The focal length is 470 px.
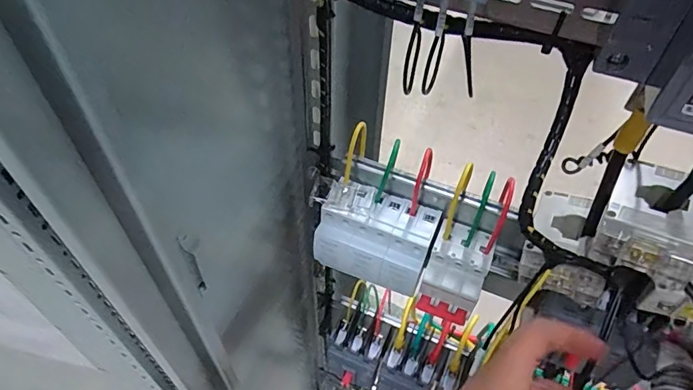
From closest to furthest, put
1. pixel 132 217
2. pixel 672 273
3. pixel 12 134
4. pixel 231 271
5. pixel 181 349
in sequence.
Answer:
pixel 12 134, pixel 132 217, pixel 672 273, pixel 181 349, pixel 231 271

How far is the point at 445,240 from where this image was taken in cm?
44.0

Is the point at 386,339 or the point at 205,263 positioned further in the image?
the point at 386,339

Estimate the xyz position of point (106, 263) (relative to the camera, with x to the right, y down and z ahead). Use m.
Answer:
(-0.136, 0.039, 0.267)

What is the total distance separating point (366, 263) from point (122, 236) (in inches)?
9.50

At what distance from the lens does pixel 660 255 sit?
0.30m

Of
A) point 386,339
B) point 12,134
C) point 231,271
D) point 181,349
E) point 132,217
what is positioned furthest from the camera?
point 386,339

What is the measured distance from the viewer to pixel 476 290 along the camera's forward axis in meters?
0.42

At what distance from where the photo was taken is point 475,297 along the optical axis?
423 mm

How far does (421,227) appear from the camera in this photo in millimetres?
439

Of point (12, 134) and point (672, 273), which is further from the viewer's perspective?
point (672, 273)

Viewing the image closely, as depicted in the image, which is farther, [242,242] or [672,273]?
[242,242]

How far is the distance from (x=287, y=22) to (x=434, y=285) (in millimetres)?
269

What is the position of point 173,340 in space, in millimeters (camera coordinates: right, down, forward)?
(-134, 112, 362)

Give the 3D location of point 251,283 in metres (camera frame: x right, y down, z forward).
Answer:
(-0.102, 0.095, 0.502)

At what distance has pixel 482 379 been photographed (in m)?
0.27

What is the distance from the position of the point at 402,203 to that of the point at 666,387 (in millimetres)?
260

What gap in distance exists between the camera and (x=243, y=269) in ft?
1.55

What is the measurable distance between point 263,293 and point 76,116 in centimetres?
36.6

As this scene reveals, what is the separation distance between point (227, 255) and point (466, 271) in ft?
0.72

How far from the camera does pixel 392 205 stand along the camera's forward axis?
46.4 centimetres

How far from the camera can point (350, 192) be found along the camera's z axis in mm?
459

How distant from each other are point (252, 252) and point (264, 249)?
26 millimetres
